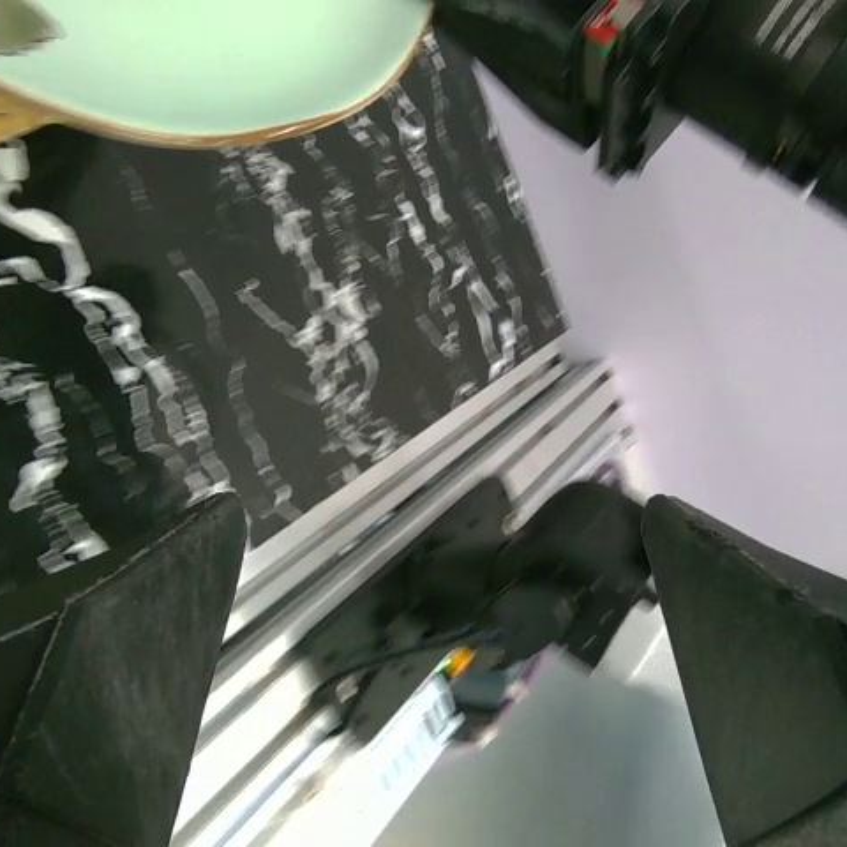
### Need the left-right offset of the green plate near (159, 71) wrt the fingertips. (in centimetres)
8.9 cm left.

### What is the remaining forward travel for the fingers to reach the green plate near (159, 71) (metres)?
0.133 m more.

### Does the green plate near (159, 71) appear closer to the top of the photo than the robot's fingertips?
Yes.

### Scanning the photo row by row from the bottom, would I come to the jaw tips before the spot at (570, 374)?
Yes.

